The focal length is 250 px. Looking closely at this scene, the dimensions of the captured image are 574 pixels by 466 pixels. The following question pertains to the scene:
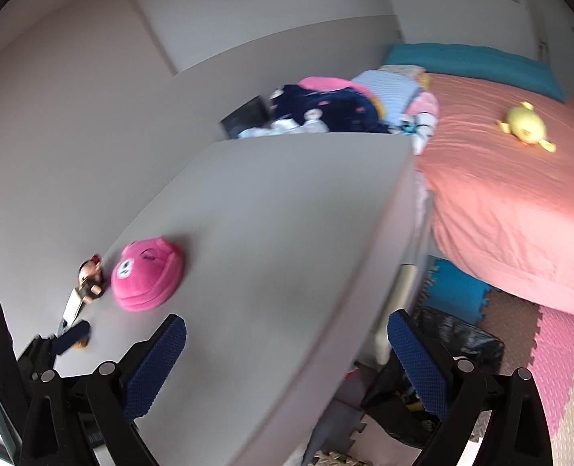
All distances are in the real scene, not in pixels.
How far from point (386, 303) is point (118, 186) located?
0.63 metres

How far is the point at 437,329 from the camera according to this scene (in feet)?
1.88

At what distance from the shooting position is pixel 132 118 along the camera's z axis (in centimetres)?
41.8

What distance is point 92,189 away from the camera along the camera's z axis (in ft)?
1.28

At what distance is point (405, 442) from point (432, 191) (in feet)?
2.28

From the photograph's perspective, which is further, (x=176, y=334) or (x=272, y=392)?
(x=272, y=392)

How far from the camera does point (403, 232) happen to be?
0.33 metres

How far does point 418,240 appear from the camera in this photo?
554 millimetres

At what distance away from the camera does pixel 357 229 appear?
23.4 centimetres

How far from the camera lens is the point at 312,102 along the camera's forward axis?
1.877 feet

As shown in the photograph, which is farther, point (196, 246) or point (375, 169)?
point (196, 246)

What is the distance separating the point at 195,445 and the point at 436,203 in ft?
2.58

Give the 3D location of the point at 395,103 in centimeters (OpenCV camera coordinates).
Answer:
(36.9, -45.0, 70.3)

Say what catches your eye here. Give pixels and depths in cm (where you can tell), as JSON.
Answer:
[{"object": "yellow toy", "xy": [527, 126]}, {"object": "black bin", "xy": [454, 349], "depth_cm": 52.6}]

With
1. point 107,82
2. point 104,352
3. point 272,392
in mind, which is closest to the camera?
point 272,392

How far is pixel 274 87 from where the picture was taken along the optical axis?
0.71 metres

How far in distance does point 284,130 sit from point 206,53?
313 mm

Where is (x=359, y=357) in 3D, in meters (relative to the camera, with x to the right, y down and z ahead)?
(0.229, 0.385, 0.675)
